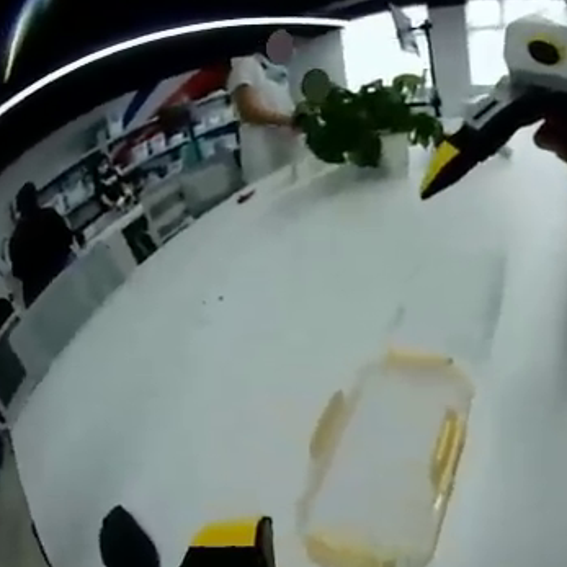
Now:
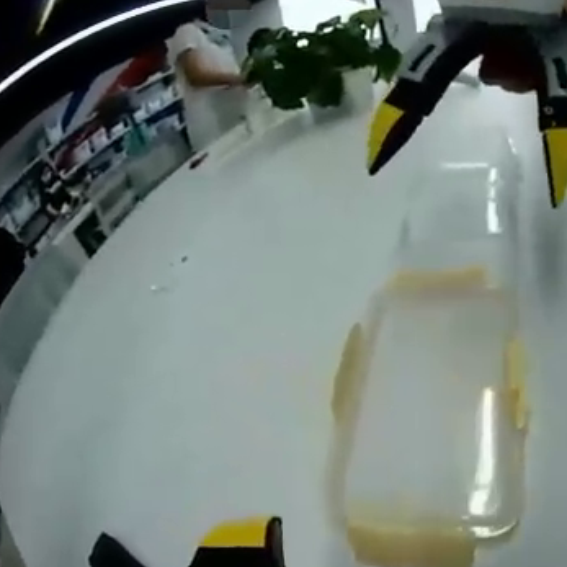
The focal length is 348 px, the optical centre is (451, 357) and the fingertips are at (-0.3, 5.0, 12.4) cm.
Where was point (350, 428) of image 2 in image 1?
[323, 471]
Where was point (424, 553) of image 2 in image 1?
out of view
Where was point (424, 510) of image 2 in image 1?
[367, 539]
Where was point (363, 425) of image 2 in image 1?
[333, 470]
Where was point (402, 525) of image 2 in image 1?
[351, 547]
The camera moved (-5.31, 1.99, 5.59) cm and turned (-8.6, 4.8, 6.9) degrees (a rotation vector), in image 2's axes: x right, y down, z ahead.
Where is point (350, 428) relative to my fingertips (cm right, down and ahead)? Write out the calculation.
In image 1: (323, 471)
Lens distortion: too large to triangulate
Estimated depth ≈ 20.3 cm
Right of the camera ≈ -6.1 cm
Down from the camera ≈ 4.3 cm
From the fingertips = (right, down, depth) - fingertips = (-6.1, 4.3, 20.3) - (-0.3, 5.0, 12.4) = (-5.8, -0.7, 7.9) cm
Between the fingers? no
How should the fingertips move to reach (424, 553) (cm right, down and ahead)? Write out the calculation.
In image 1: out of view, so can't triangulate
Estimated depth ≈ 15.9 cm
Right of the camera ≈ -1.4 cm
Down from the camera ≈ 10.1 cm
From the fingertips = (right, down, depth) - fingertips = (-1.4, 10.1, 15.9) - (-0.3, 5.0, 12.4) = (-1.1, 5.1, 3.5) cm
Between the fingers? no
